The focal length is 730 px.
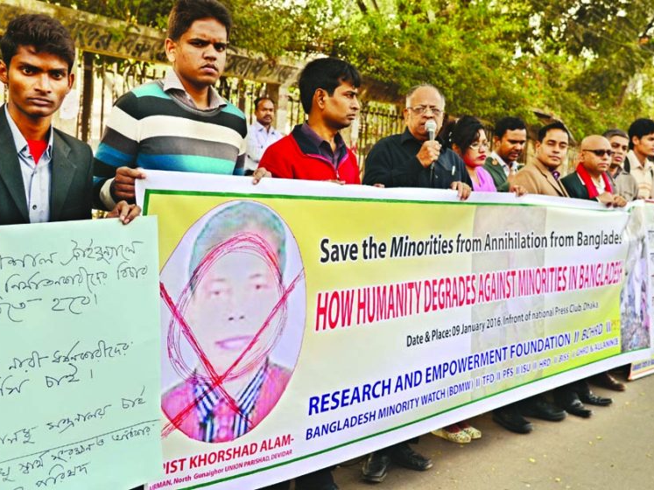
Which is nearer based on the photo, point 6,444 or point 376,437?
point 6,444

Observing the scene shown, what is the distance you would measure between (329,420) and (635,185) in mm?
4245

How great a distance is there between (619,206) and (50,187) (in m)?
4.33

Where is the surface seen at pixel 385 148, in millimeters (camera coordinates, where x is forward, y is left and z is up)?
(4327, -348, 574)

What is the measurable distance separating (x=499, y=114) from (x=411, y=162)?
8.75 m

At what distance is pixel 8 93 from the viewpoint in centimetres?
247

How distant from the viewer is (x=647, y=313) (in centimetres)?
577

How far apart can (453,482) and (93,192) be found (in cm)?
225

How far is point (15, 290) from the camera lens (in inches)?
85.9

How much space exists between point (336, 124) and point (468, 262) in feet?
3.50

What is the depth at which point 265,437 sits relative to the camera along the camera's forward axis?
120 inches

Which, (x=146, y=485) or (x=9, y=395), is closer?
(x=9, y=395)

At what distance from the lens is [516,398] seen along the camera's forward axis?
4.43 meters

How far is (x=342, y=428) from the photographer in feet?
11.1

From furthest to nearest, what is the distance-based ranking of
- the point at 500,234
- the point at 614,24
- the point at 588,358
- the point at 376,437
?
1. the point at 614,24
2. the point at 588,358
3. the point at 500,234
4. the point at 376,437

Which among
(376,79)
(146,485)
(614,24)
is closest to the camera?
(146,485)

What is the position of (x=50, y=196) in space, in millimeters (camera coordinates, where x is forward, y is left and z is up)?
(2498, 934, 164)

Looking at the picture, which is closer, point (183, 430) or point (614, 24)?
point (183, 430)

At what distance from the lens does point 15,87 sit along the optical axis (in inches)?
95.8

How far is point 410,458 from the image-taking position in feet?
12.5

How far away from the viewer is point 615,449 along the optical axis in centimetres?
424

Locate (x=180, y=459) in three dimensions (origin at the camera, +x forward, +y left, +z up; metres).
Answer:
(2.74, 0.54, -0.80)

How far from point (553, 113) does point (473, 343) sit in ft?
38.7
